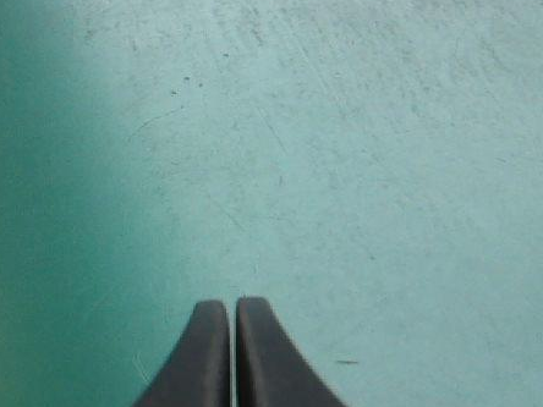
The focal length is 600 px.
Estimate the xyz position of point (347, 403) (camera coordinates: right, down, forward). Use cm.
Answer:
(3.1, 8.3, 25.8)

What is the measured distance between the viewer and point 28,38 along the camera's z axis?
38.4 cm

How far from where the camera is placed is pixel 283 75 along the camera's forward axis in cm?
36.0

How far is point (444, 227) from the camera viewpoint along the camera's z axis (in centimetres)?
30.2

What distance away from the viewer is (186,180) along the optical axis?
1.050 ft

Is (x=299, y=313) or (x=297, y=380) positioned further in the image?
(x=299, y=313)

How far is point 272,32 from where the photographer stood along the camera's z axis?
0.381m

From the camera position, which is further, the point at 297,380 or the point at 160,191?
the point at 160,191

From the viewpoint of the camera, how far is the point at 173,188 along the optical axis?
0.317m

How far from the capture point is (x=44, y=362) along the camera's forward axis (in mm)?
268

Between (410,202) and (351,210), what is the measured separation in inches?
1.16

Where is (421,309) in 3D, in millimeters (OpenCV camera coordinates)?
(67, 48, 279)

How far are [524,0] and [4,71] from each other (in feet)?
1.075

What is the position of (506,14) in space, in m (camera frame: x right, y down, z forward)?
(0.144, -0.117, 0.384)

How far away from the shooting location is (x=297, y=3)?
1.300 feet

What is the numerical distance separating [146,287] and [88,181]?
7.4 cm

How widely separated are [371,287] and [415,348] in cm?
3.3

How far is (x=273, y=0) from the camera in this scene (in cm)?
39.8

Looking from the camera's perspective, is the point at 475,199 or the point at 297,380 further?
the point at 475,199

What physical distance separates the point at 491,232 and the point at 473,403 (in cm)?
8.3

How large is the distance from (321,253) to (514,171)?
0.109 meters
